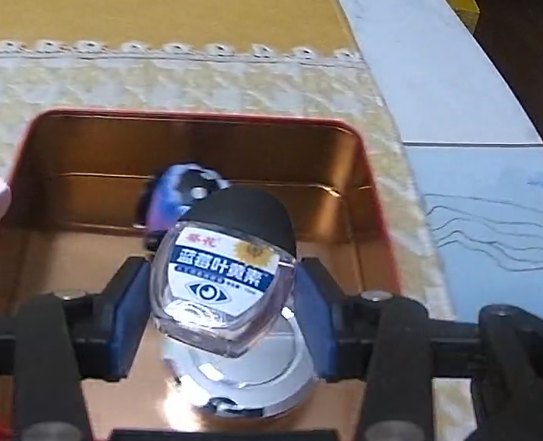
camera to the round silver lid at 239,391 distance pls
~0.244 m

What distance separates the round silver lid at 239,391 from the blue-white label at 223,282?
~0.116 m

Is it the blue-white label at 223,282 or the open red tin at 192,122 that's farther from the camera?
the open red tin

